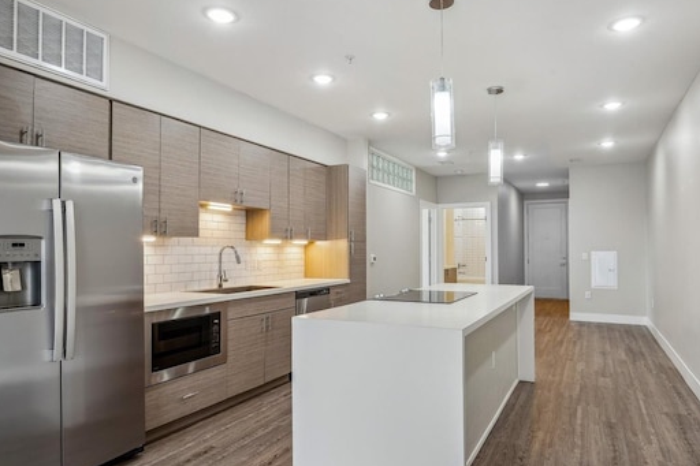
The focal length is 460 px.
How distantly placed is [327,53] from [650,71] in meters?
2.49

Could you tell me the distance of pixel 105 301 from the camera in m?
2.57

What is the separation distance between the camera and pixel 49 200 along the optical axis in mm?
2345

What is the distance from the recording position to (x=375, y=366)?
2149mm

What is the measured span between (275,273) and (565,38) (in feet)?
10.9

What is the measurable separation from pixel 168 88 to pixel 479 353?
112 inches

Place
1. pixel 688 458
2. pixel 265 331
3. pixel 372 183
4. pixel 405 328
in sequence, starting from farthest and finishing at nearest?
pixel 372 183 > pixel 265 331 > pixel 688 458 > pixel 405 328

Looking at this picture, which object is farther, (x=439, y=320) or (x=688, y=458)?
(x=688, y=458)

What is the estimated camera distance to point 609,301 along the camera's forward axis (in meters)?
7.31

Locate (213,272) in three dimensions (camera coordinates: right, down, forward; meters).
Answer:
(-1.20, 0.35, 4.14)

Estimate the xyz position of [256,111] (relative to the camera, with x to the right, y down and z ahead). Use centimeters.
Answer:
(-85, -111, 432)

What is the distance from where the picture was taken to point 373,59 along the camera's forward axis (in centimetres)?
336

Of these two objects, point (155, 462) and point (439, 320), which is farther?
point (155, 462)

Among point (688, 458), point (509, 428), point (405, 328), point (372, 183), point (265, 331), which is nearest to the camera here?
point (405, 328)

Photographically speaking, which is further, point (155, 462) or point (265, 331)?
point (265, 331)

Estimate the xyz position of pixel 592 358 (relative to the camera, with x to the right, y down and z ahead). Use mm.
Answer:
(2667, 1382, 4963)

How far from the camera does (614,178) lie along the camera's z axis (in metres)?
7.36

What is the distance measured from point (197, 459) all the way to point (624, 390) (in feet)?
11.2

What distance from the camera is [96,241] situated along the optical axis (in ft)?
8.35

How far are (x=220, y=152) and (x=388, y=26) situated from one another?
1.74 metres

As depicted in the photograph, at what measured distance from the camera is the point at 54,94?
2.72 meters

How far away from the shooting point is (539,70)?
11.6 feet

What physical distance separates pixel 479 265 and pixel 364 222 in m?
5.60
